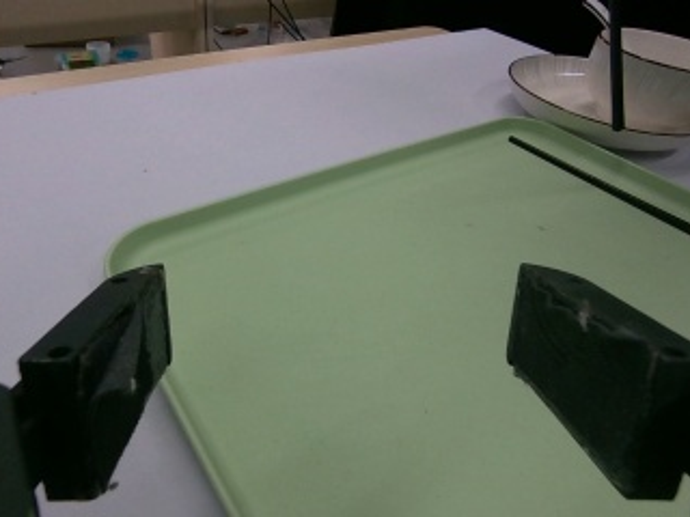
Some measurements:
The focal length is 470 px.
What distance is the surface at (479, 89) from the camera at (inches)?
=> 20.1 inches
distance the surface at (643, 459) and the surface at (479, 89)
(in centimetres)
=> 49.4 centimetres
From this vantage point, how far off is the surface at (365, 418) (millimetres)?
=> 197 millimetres
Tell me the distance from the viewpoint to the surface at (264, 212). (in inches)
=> 11.4 inches
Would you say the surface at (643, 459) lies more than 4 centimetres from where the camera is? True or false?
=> true
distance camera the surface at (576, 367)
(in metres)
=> 0.084 metres
